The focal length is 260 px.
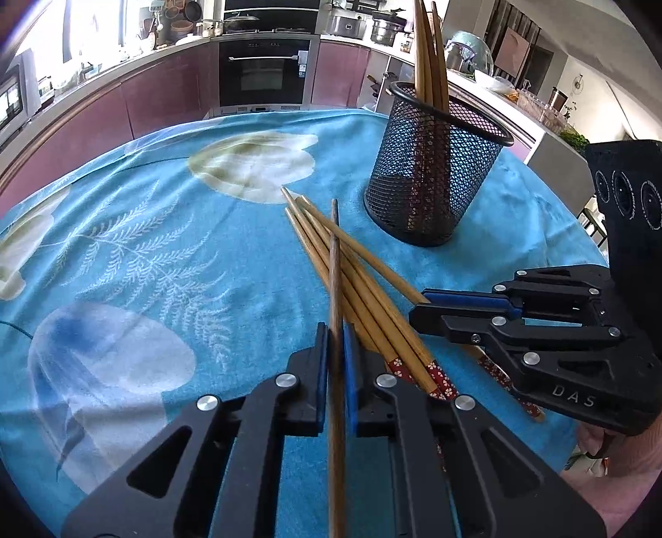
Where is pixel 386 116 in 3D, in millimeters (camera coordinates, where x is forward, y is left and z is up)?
(322, -78, 220)

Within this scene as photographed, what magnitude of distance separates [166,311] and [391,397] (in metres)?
0.123

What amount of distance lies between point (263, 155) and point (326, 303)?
160mm

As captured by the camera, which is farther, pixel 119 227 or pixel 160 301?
pixel 119 227

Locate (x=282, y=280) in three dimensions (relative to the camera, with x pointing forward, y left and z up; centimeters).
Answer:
(14.5, 2.9, -0.8)

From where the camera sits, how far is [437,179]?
0.140m

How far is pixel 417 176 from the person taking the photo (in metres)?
0.145

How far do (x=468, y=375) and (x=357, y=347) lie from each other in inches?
3.09

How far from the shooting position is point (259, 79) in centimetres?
167.5

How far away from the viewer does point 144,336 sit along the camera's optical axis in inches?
4.23

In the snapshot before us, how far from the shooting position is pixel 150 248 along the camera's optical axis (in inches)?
5.52

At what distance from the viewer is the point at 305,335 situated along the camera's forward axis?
128 mm

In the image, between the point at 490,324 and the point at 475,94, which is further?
the point at 475,94

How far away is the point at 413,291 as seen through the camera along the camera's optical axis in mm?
137

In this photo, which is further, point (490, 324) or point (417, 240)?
point (417, 240)

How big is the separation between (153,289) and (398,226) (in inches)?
6.59

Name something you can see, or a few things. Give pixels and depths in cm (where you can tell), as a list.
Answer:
- darker chopstick (336, 290): 13.5 cm
- oven (265, 70): 161.2 cm
- blue flowered tablecloth (145, 248): 13.9 cm
- black mesh cup (435, 166)

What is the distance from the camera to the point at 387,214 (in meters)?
0.176
